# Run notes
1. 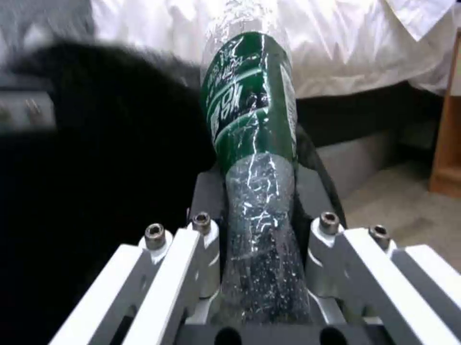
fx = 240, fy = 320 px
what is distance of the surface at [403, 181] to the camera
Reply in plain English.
Relative to the camera, the surface at [403, 181] sits at a depth of 96.1cm.
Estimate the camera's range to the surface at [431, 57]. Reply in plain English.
The distance from the camera to the surface at [431, 57] is 73.6cm.
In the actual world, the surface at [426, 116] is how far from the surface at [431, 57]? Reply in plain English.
From the surface at [426, 116] to the surface at [431, 57] it is 29.8cm.
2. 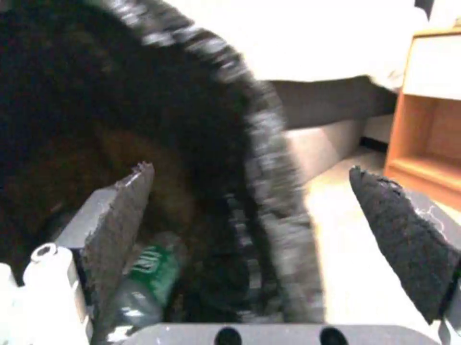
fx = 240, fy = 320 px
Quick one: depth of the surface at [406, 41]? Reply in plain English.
Looking through the camera, the surface at [406, 41] is about 84.7cm away.
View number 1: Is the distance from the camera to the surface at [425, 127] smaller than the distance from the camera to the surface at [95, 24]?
No
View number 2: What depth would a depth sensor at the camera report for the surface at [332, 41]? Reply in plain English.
The surface at [332, 41] lies at roughly 71.3cm from the camera.
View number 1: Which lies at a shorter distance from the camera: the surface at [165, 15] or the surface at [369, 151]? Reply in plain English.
Looking at the surface at [165, 15] and the surface at [369, 151], the camera sits closer to the surface at [165, 15].
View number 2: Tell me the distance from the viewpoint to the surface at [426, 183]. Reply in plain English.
In camera coordinates, the surface at [426, 183] has a depth of 85.4cm.
